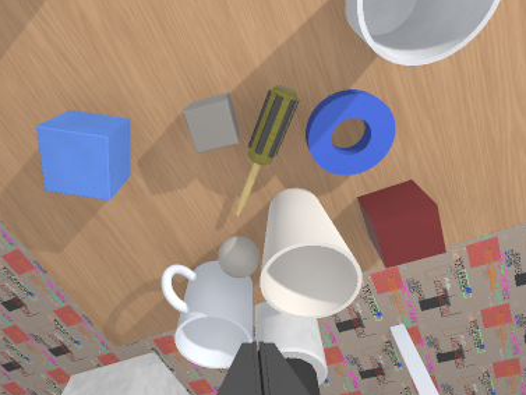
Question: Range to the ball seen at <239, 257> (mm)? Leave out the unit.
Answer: 323

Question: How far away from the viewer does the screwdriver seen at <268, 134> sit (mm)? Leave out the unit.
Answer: 284

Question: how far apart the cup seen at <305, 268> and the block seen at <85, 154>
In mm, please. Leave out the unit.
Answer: 211

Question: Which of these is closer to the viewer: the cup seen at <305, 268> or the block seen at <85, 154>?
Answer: block

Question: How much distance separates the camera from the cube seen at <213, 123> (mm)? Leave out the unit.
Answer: 267

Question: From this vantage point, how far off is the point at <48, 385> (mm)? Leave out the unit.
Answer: 1856

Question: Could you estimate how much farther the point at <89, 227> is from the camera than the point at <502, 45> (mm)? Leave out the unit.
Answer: 63

